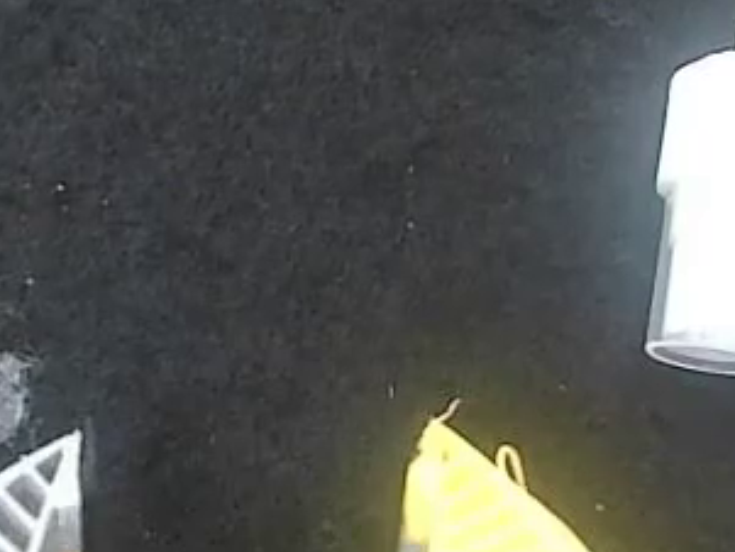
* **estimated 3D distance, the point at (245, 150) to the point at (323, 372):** 3.3 centimetres.
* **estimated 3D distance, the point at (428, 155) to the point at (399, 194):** 0.8 centimetres.
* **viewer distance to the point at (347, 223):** 15.7 centimetres.
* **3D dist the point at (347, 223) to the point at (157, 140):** 2.9 centimetres.
